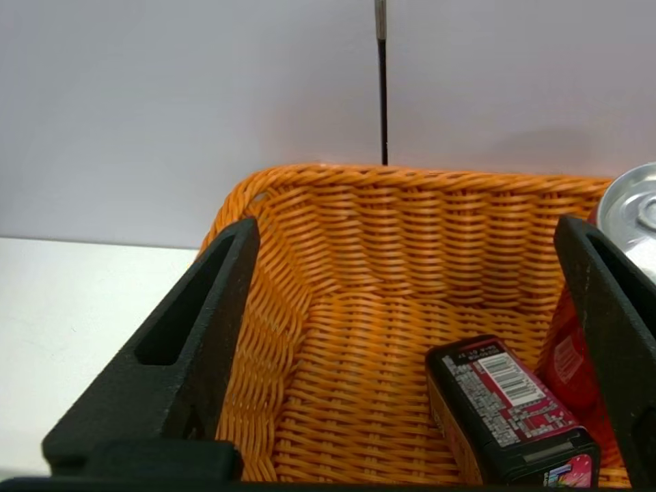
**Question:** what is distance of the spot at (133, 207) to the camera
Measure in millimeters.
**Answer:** Approx. 325 millimeters.

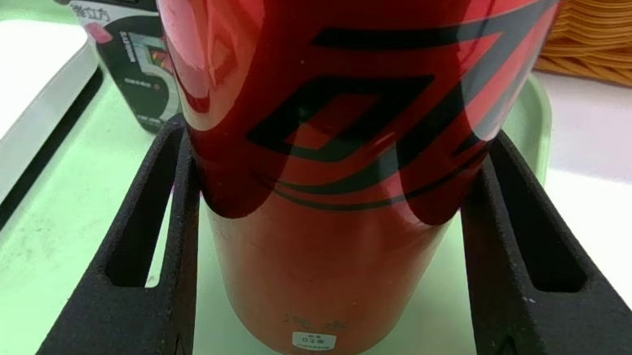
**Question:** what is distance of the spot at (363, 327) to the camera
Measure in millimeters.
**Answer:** Approx. 141 millimeters.

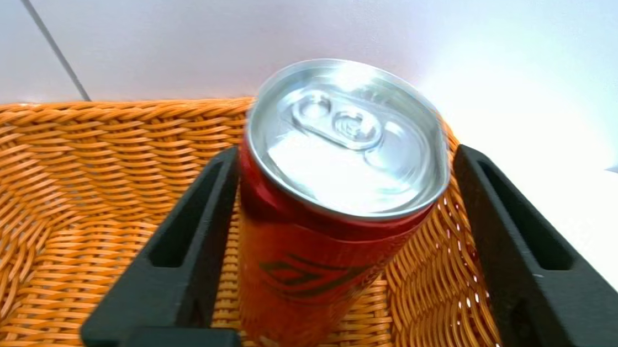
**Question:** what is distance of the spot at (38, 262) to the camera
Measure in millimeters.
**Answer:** Approx. 227 millimeters.

